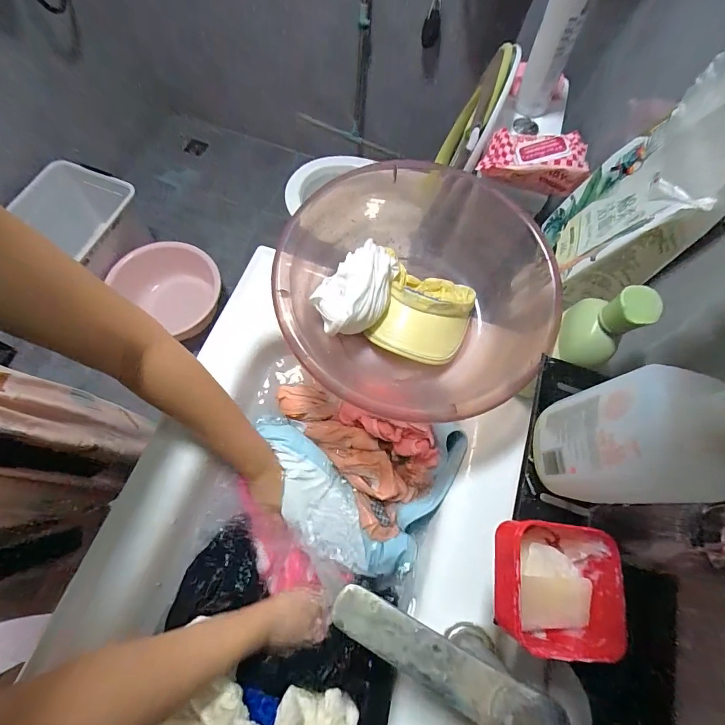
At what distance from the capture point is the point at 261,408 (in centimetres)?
54.5

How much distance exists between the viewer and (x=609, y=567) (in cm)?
28.9

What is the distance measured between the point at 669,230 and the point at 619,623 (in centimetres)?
38.3

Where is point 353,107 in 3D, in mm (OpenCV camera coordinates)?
(-29, -860, 1235)

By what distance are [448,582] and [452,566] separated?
0.075ft

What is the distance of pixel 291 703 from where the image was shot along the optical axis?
1.318 feet

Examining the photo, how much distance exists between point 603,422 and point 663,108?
3.443ft

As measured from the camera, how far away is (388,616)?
0.303 m

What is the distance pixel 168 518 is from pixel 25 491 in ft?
0.556

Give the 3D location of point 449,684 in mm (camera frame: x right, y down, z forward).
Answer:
(68, 250, 285)

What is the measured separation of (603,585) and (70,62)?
1778mm

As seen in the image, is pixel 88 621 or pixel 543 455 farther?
pixel 88 621

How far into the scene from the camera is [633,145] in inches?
18.01

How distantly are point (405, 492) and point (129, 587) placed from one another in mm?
340

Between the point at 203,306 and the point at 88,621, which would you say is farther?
the point at 203,306

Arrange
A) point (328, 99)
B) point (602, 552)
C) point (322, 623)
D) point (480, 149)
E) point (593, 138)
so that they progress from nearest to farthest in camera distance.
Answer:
point (602, 552) < point (322, 623) < point (480, 149) < point (593, 138) < point (328, 99)

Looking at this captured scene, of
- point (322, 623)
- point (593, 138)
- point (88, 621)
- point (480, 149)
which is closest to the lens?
point (88, 621)

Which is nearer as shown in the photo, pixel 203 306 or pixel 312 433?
pixel 312 433

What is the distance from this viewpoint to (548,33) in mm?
646

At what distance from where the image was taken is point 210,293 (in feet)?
4.592

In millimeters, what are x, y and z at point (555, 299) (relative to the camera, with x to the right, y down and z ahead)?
(261, -85, 498)

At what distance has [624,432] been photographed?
0.241m

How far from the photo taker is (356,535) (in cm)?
49.2
